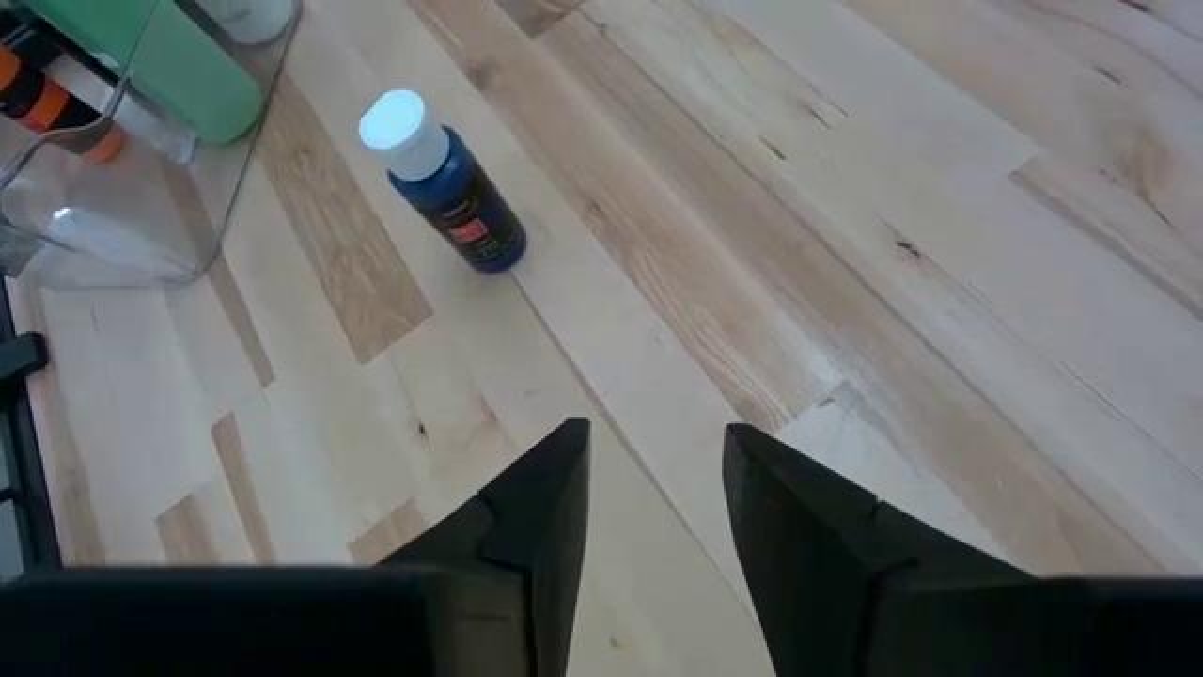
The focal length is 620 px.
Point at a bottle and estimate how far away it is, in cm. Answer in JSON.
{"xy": [440, 181], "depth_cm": 24.0}
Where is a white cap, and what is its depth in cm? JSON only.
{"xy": [403, 134], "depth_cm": 21.9}
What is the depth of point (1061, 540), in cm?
21.4
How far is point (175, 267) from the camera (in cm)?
36.4
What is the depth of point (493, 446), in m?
0.277
